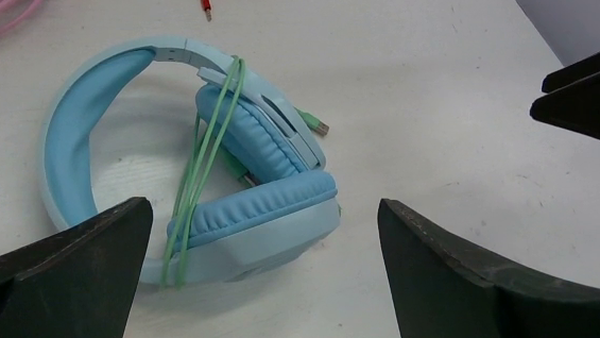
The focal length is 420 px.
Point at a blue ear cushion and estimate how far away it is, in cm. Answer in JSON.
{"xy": [220, 218], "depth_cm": 24.3}
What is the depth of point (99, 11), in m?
0.391
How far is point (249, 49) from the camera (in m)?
0.434
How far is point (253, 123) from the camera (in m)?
0.287
